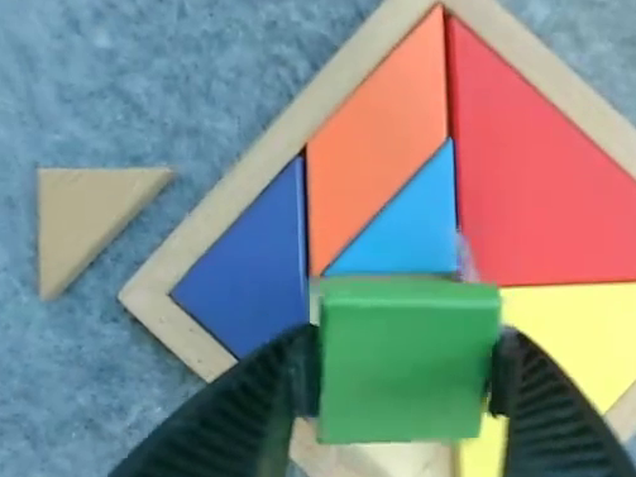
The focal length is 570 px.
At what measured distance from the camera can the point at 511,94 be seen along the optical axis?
0.455 feet

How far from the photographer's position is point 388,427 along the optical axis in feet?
0.396

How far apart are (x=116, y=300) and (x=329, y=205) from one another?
6.4 centimetres

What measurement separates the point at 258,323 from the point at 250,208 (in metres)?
0.029

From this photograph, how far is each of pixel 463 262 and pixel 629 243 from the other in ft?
0.136

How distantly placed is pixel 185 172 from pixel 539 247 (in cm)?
9.4

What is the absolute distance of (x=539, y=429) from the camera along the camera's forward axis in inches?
3.53

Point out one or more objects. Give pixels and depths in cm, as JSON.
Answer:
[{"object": "yellow triangle", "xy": [603, 324], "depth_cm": 13.7}, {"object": "orange triangle", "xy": [374, 148], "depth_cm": 14.1}, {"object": "tan triangle", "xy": [77, 229], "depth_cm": 14.9}, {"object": "green square", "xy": [406, 368], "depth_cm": 11.6}, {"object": "red triangle", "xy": [554, 185], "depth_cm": 13.8}, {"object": "light-blue triangle", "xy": [406, 235], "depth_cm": 14.0}]

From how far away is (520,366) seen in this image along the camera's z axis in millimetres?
106

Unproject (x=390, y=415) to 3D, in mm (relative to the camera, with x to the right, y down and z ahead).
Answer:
(15, 37, 120)

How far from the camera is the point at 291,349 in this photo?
0.116m

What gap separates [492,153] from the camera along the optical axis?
139mm

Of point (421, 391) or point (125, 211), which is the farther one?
point (125, 211)

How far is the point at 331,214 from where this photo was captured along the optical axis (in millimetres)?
143

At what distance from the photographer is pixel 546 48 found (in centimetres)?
13.8

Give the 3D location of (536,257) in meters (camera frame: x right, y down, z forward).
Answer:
(0.054, 0.005, 0.138)

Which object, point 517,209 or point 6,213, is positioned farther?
point 6,213

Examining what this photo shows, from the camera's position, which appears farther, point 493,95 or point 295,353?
point 493,95
